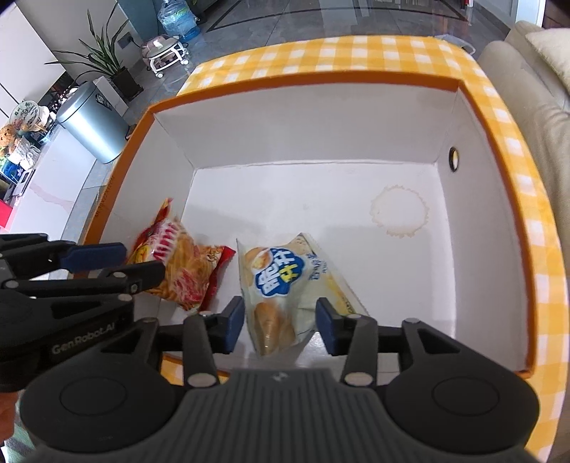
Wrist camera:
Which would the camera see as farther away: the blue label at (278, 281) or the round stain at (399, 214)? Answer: the round stain
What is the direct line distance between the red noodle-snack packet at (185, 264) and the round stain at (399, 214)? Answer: 0.20 m
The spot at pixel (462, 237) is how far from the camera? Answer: 0.18 m
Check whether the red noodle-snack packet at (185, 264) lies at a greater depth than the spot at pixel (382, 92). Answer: yep
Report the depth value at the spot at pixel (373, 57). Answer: 0.34 m
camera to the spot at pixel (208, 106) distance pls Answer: 0.21 m
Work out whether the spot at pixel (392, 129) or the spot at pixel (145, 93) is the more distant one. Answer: the spot at pixel (145, 93)
